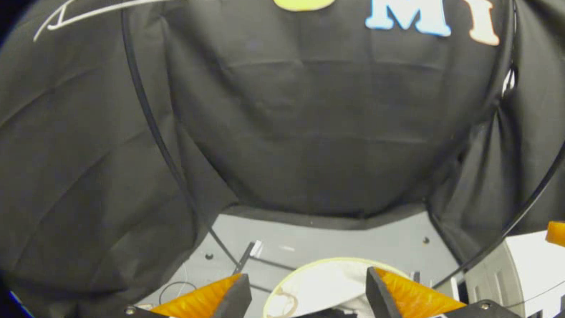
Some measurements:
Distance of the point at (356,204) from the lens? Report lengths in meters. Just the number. 1.199
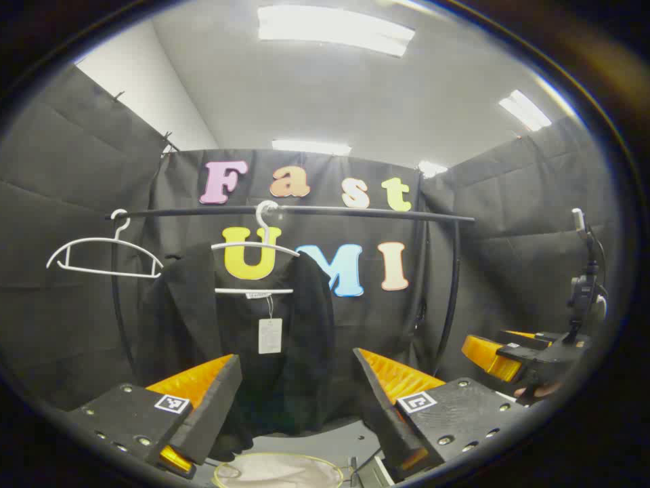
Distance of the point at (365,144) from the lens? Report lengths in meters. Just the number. 3.042
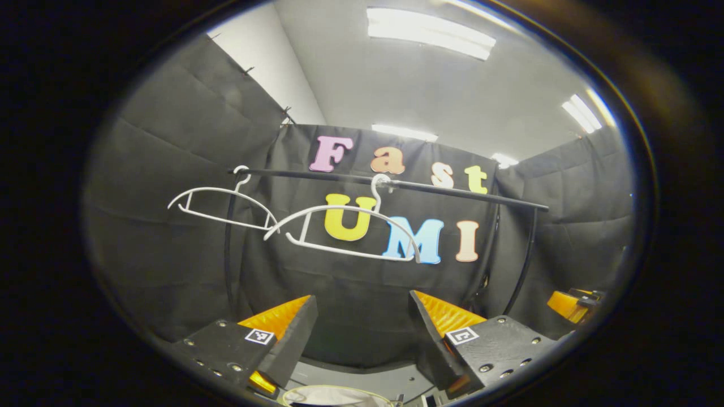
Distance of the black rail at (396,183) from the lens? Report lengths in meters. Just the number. 0.373
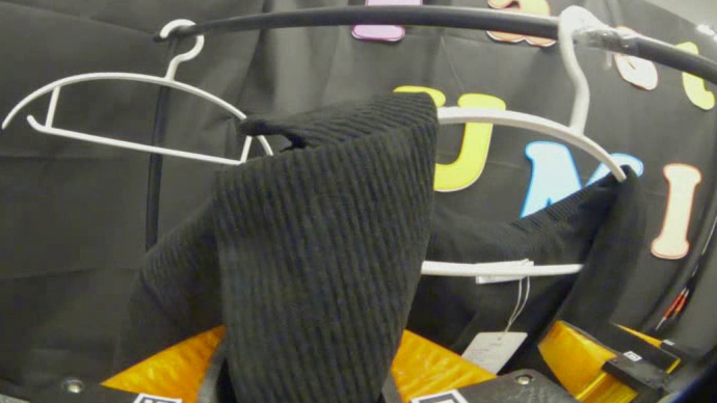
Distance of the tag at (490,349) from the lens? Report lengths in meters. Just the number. 0.238
